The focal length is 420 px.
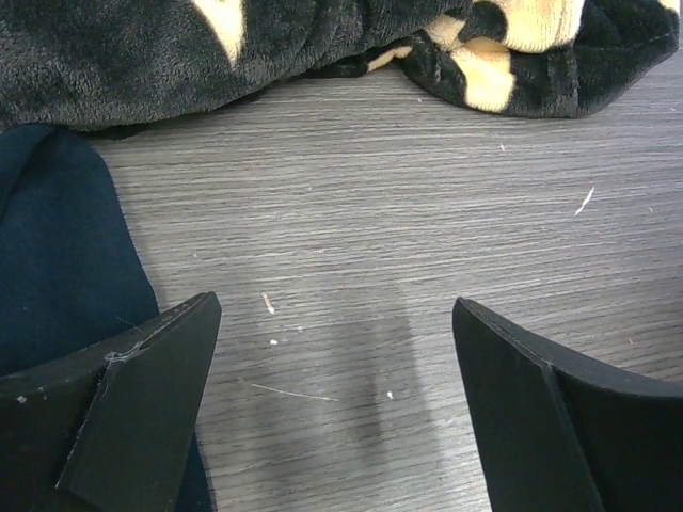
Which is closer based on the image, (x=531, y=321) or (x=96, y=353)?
(x=96, y=353)

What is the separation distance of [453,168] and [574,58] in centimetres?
9.7

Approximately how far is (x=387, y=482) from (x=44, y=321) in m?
0.143

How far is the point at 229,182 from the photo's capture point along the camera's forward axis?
0.682 feet

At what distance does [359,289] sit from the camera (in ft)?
0.645

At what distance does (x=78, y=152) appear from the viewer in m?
0.184

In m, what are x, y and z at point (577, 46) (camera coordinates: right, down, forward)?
(0.137, -0.122, 0.238)

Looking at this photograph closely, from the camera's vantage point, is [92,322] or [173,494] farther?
[92,322]

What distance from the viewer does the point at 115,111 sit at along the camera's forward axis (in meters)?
0.172

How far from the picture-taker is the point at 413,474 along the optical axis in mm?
170

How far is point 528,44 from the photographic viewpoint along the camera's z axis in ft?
0.751

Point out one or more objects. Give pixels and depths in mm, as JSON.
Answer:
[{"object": "dark navy cloth", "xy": [53, 267], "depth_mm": 157}]

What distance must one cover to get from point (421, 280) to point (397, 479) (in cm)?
8.8

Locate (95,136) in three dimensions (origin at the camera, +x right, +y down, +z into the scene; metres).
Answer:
(-0.123, -0.061, 0.206)

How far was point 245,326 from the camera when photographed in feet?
0.600

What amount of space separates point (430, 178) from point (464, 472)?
0.469 ft

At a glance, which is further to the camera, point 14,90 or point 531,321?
point 531,321

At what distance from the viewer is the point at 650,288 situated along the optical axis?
0.724ft
